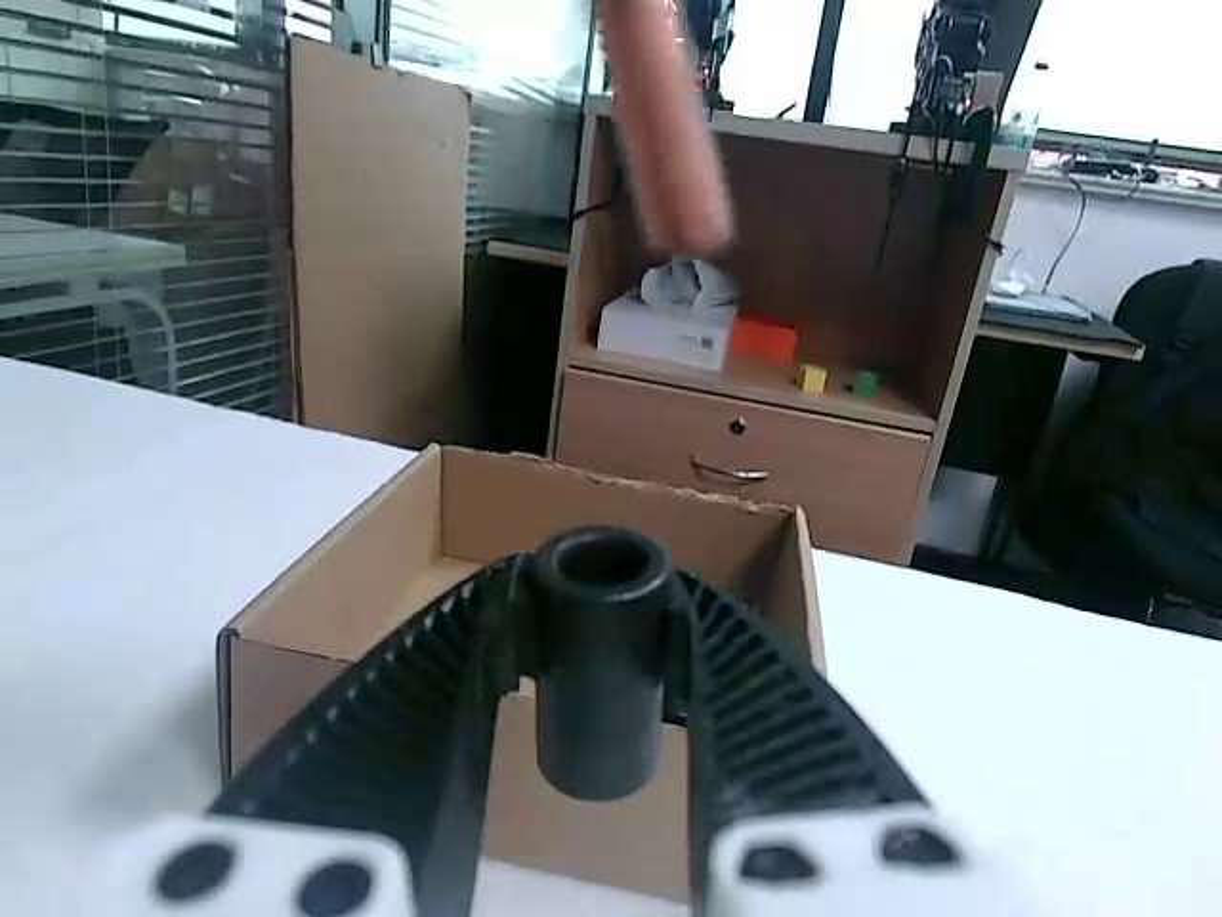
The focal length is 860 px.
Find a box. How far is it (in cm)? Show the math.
Location: (684, 335)
Endpoints: (602, 316), (728, 339)
Size in pixels = √((728 - 602)² + (339 - 316)²) = 128 px
Real size ≈ 16.2 cm
Distance = focal length × real size / size in pixels = 860 × 16.2 / 128 = 108.8 cm
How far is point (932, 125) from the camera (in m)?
0.928
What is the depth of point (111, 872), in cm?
6.8
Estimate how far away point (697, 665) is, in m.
0.105
